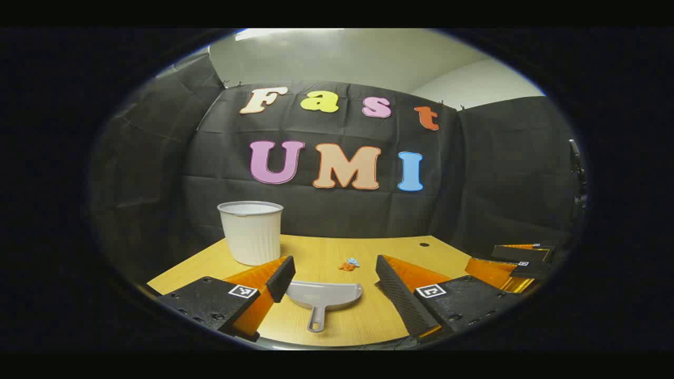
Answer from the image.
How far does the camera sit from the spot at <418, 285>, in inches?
approximately 3 inches
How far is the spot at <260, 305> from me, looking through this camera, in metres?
approximately 0.07 metres
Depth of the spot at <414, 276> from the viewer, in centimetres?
approximately 9 centimetres
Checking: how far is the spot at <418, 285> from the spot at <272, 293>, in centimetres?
approximately 9 centimetres
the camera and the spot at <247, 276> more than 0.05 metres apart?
yes
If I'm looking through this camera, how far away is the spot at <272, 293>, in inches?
approximately 3 inches
